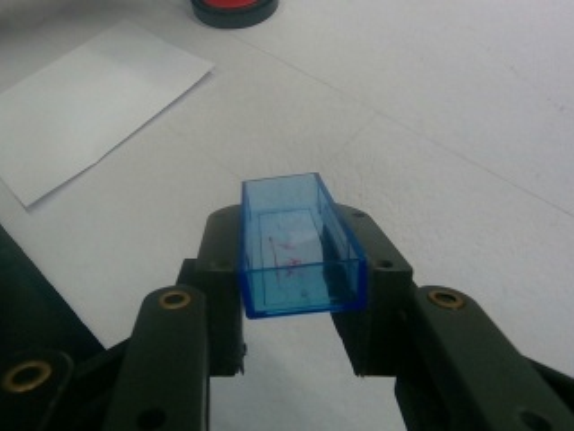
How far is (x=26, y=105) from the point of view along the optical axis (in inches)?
9.72

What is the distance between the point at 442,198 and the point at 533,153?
0.063 meters

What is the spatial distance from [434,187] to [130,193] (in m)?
0.167

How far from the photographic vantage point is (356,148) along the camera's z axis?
0.231 metres

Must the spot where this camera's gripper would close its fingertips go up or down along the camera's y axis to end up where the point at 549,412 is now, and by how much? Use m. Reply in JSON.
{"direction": "down", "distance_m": 0.018}

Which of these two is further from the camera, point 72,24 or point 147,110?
point 72,24

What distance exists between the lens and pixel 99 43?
280 millimetres

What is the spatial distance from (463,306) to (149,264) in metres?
0.156

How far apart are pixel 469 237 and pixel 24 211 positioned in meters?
0.238

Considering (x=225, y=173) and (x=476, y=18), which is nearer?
(x=225, y=173)

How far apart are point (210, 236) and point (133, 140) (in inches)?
6.64

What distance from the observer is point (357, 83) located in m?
0.258

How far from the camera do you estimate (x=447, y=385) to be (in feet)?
0.189

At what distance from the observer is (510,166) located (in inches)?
8.85

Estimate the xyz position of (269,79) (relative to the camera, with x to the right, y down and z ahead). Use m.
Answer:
(-0.012, -0.090, 0.260)

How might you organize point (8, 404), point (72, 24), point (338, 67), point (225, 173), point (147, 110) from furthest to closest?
point (72, 24) → point (338, 67) → point (147, 110) → point (225, 173) → point (8, 404)

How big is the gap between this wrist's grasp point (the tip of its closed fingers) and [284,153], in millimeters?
123

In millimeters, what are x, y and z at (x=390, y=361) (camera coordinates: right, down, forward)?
(20, 29, 80)

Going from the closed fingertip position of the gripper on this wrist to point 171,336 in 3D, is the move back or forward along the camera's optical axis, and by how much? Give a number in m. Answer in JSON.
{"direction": "back", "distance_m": 0.052}

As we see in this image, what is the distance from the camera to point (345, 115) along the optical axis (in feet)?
0.799

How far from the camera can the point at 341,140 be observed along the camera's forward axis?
0.233 meters

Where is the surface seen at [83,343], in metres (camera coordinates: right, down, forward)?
(-0.096, 0.061, 0.176)

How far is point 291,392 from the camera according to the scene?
0.537 ft

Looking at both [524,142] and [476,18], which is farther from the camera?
[476,18]

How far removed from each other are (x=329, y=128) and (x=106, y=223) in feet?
0.458

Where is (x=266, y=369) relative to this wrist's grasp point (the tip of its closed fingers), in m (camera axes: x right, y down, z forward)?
(-0.007, 0.060, 0.055)

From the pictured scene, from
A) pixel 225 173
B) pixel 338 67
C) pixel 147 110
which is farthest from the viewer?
pixel 338 67
